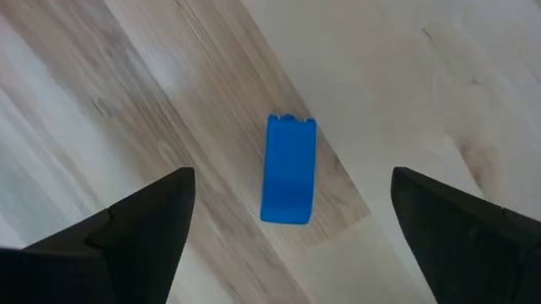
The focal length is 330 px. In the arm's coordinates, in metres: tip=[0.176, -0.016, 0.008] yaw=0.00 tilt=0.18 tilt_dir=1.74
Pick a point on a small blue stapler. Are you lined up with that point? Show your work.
Small blue stapler: pixel (291, 170)
Going straight down, the gripper lands at: (295, 177)
Error right in the picture ≈ -0.001 m
Error up in the picture ≈ 0.002 m
Picture right, in the arm's axes = (cos(yaw), sin(yaw)) = (cos(0.00), sin(0.00)) = (1.000, 0.000)
Picture up, in the arm's axes = (-sin(yaw), cos(yaw)) = (0.000, 1.000)
Move = error right · picture right + error up · picture up = -0.001 · (1.000, 0.000) + 0.002 · (0.000, 1.000) = (-0.001, 0.002) m
New position = tip + move = (0.176, -0.016) + (-0.001, 0.002) = (0.175, -0.014) m
Length of the move = √((-0.001)² + 0.002²) = 0.002 m
Lined up (within 0.02 m)? 0.002 < 0.02, so yes
